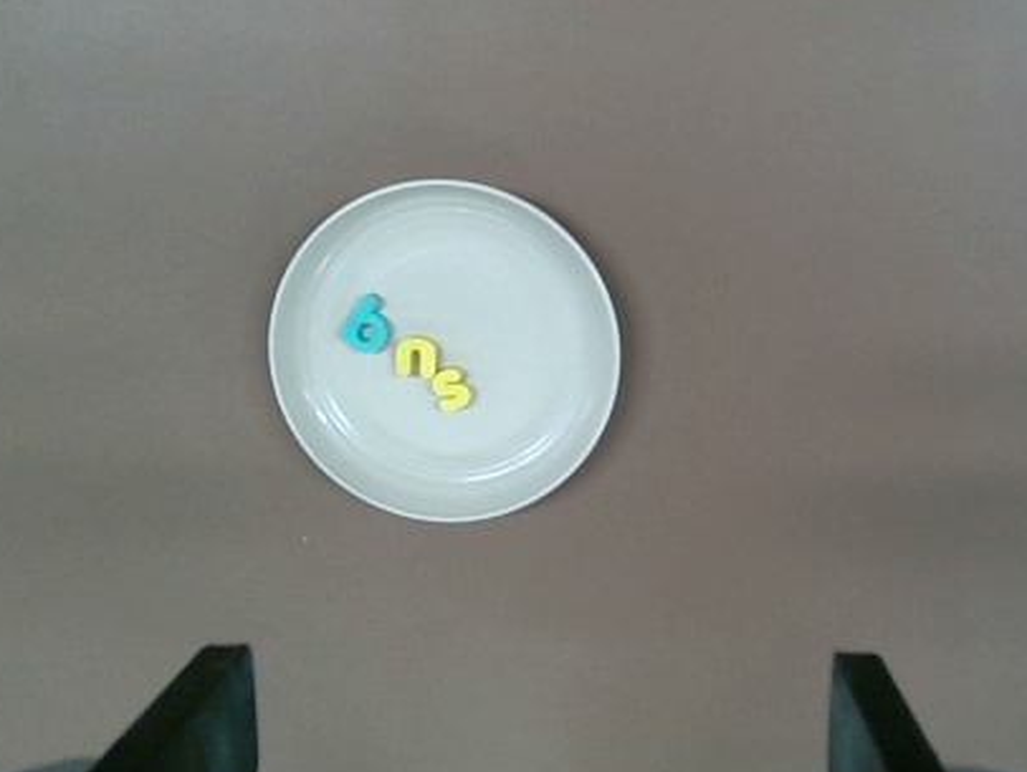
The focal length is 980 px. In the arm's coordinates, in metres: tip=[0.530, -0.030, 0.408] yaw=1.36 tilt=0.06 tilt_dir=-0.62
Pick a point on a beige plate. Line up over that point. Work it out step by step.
Beige plate: pixel (486, 251)
Going straight down, the gripper lands at: (606, 305)
Gap right in the picture ≈ -0.069 m
Gap up in the picture ≈ 0.029 m
Picture right, in the arm's axes = (cos(yaw), sin(yaw)) = (cos(1.36), sin(1.36)) = (0.209, 0.978)
Picture up, in the arm's axes = (-sin(yaw), cos(yaw)) = (-0.978, 0.209)
Move = gap right × picture right + gap up × picture up = -0.069 × (0.209, 0.978) + 0.029 × (-0.978, 0.209) = (-0.043, -0.061) m
Goal = tip + move = (0.530, -0.030) + (-0.043, -0.061) = (0.487, -0.091) m
Length of the move = √((-0.043)² + (-0.061)²) = 0.075 m
Already lined up (within 0.02 m)? 0.075 ≥ 0.02, so no
